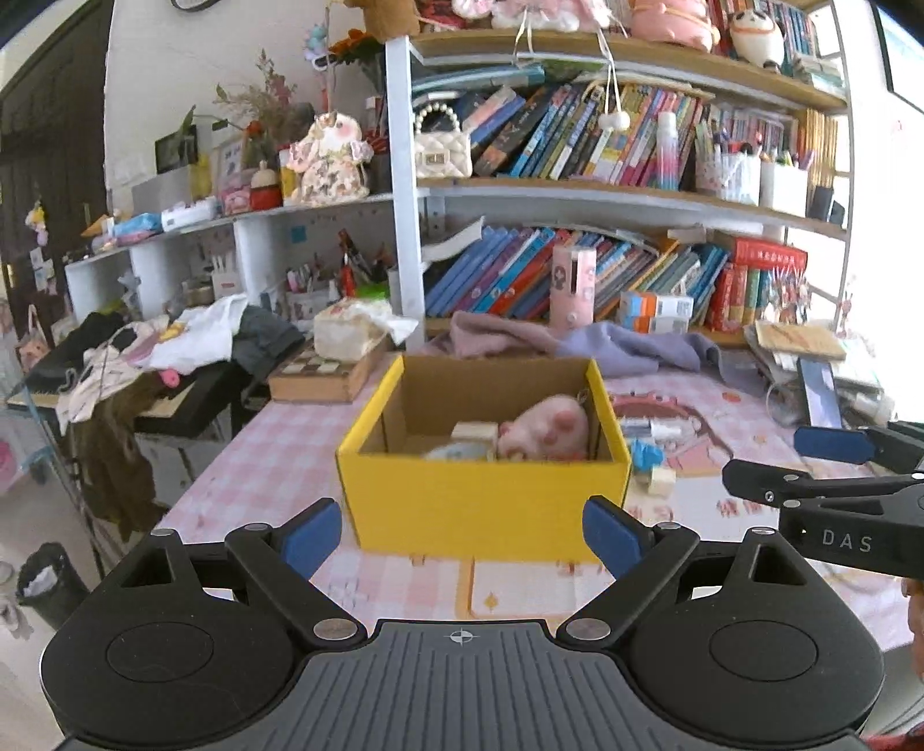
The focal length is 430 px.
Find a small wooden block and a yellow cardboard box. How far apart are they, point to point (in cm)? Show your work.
Small wooden block: at (474, 434), depth: about 48.7 cm
Yellow cardboard box: at (485, 503), depth: about 33.8 cm
Offset across the image: about 4.4 cm
Depth offset = 48.7 - 33.8 = 14.9 cm
Total distance = sqrt(offset across the image^2 + depth offset^2) = sqrt(4.4^2 + 14.9^2) = 15.5 cm
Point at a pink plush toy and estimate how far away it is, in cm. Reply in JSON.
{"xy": [546, 431], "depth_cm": 45.3}
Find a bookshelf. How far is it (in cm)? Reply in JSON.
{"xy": [606, 190], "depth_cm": 67.2}
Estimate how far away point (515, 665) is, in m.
0.052
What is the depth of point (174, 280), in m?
1.024
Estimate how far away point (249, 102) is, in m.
0.692
